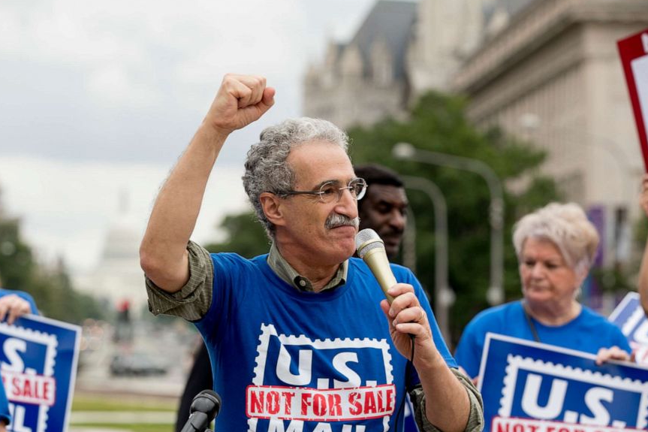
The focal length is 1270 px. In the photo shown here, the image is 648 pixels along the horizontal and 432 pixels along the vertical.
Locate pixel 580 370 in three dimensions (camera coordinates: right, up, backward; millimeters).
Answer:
(1126, -675, -5582)

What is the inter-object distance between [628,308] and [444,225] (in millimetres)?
48930

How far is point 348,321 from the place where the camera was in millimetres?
3631

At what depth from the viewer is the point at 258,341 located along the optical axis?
359cm

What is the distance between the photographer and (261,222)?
3829 mm

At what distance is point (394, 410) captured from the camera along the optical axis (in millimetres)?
3634

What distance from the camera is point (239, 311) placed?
142 inches

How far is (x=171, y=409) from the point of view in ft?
84.9

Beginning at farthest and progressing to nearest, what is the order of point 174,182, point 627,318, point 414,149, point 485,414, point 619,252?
point 414,149
point 619,252
point 627,318
point 485,414
point 174,182

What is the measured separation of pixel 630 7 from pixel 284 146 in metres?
55.0

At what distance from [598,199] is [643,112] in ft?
173

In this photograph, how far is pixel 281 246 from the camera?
3.72 meters

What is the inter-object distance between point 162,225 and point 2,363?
3.36 meters

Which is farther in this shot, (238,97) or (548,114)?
(548,114)

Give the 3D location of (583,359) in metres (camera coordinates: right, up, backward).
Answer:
(1.14, -0.63, -5.58)

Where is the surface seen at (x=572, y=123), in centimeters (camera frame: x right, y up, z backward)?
(1179, 438, -6043)

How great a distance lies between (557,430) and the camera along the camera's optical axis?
5.51 metres

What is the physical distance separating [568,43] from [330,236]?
58.9 meters

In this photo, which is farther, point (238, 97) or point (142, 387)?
point (142, 387)

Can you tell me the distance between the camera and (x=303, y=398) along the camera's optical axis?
3561 millimetres

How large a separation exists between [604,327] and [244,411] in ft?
8.82

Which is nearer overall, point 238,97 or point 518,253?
point 238,97

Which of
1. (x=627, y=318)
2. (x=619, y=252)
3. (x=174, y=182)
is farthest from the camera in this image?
(x=619, y=252)
